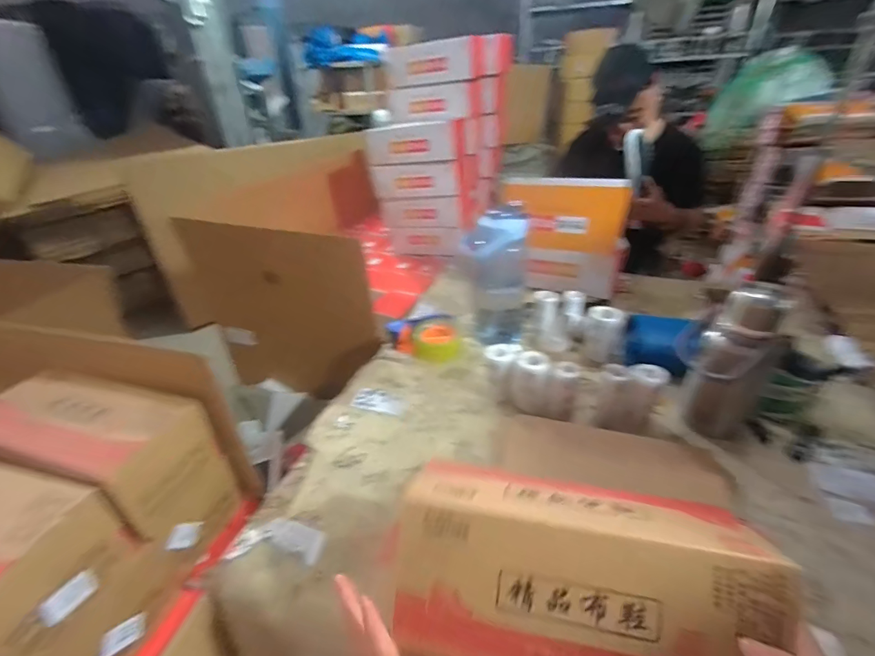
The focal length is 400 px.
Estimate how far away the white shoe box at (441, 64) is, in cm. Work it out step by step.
Opposite edges: (385, 67), (513, 53)
True span ≈ 44.2 cm
Span in the image = √((513 - 385)² + (67 - 53)²) = 129 px
Distance = focal length · true span / span in the image = 400 · 44.2 / 129 = 137.1 cm
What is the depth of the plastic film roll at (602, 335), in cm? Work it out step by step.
Opposite edges: (604, 305), (604, 364)
True span ≈ 11.5 cm
Span in the image = 364 - 305 = 59 px
Distance = focal length · true span / span in the image = 400 · 11.5 / 59 = 78.0 cm
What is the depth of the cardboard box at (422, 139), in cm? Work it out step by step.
Opposite edges: (366, 145), (478, 138)
True span ≈ 38.3 cm
Span in the image = √((478 - 366)² + (145 - 138)²) = 112 px
Distance = focal length · true span / span in the image = 400 · 38.3 / 112 = 136.8 cm
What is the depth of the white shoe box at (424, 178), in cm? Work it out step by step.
Opposite edges: (373, 185), (478, 174)
True span ≈ 37.2 cm
Span in the image = √((478 - 373)² + (185 - 174)²) = 106 px
Distance = focal length · true span / span in the image = 400 · 37.2 / 106 = 140.4 cm
